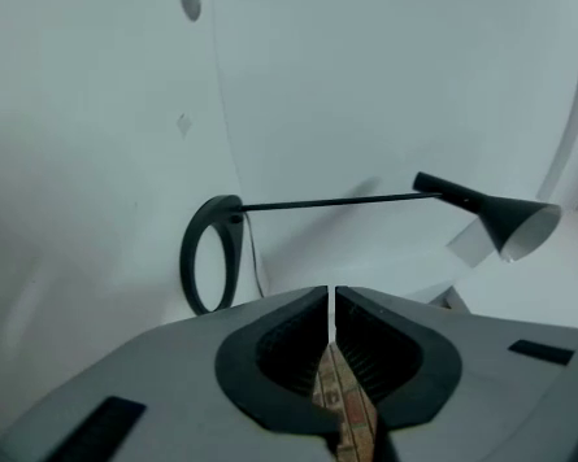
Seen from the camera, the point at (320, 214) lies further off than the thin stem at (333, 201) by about 17cm.
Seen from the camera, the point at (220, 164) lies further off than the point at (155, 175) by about 16cm.
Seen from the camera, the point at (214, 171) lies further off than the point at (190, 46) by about 14cm.
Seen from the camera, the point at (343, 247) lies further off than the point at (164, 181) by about 37cm.
